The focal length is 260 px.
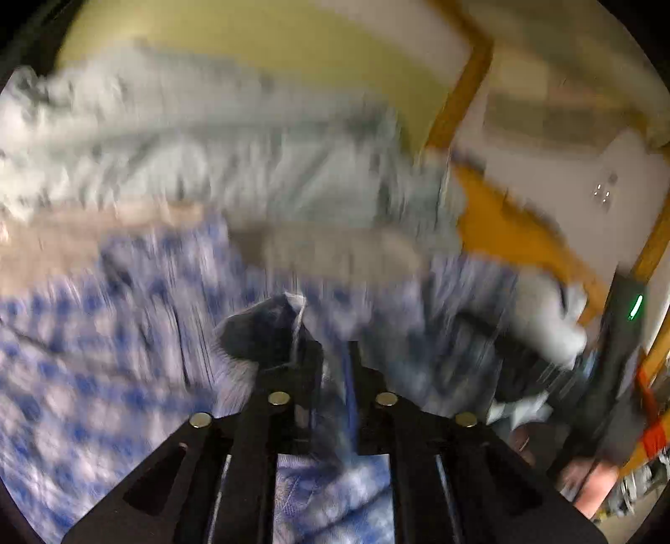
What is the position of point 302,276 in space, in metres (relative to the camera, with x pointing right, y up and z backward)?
(-0.043, 0.008, -0.351)

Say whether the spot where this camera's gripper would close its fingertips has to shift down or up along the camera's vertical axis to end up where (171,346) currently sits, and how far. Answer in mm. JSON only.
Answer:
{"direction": "down", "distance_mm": 22}

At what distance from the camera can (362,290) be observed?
376 mm

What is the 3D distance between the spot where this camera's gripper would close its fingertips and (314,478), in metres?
0.118

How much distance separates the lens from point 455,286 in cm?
41.7

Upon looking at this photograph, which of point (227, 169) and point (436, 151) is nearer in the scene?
point (227, 169)

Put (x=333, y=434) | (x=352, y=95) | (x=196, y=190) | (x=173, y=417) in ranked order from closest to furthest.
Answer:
(x=173, y=417) → (x=333, y=434) → (x=196, y=190) → (x=352, y=95)

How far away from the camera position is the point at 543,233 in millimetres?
614

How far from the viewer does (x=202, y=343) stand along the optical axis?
0.208 meters

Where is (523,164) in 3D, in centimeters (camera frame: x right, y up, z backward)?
(75.7, 47.1, -74.6)

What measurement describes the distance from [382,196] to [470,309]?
340mm

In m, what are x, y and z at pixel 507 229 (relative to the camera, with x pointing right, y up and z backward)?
(0.519, 0.160, -0.636)

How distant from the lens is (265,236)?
0.382 meters

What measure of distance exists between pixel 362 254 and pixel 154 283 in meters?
0.347

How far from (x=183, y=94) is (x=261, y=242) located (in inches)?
11.34

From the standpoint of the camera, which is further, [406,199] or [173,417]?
[406,199]

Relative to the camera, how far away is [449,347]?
340 millimetres

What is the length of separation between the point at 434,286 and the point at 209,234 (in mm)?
404

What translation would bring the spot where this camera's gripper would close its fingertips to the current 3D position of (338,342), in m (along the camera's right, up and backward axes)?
(0.005, -0.032, -0.151)

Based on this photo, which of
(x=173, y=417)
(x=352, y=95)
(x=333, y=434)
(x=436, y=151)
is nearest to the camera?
(x=173, y=417)

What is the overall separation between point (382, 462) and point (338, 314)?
0.182 meters

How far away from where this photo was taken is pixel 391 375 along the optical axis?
10.52 inches

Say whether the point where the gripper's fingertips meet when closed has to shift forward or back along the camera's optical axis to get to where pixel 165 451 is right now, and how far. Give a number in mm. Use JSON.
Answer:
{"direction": "back", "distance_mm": 82}

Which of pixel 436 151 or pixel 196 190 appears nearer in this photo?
pixel 196 190

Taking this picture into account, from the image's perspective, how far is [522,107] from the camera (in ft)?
2.020

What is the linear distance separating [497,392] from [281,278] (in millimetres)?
338

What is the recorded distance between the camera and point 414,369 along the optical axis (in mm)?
285
